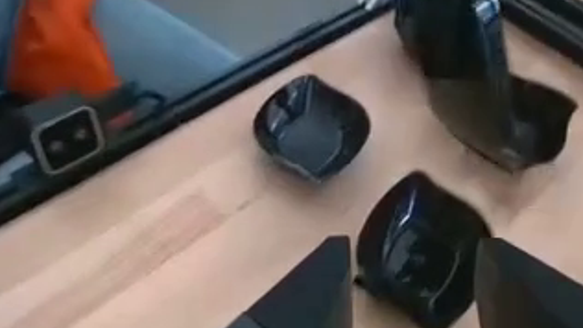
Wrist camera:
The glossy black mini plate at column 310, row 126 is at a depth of 50.6 cm.
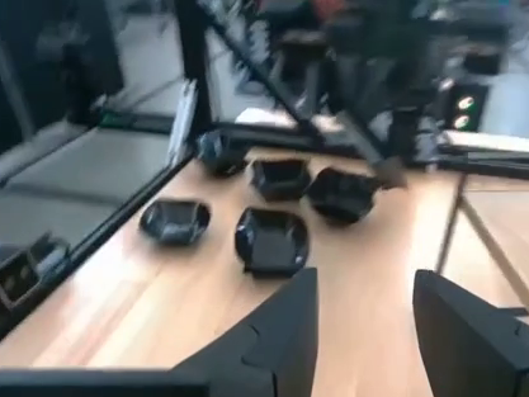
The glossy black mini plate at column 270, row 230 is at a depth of 52.9 cm.
